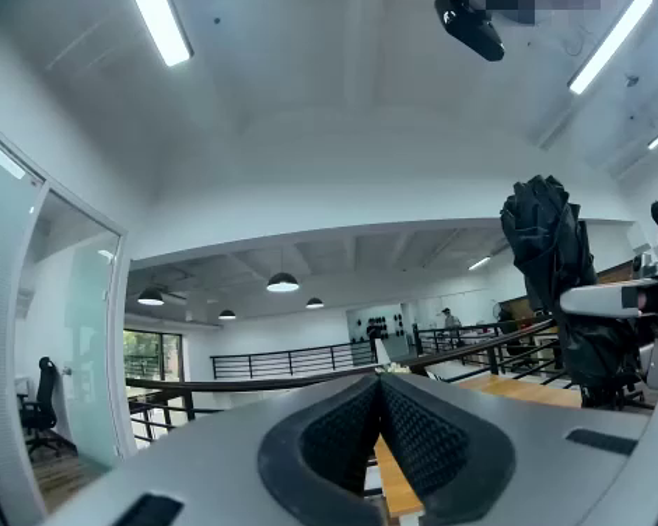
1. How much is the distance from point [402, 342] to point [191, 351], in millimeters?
It's about 7767 mm.
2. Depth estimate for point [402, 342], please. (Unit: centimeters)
It's 749.7 cm away.
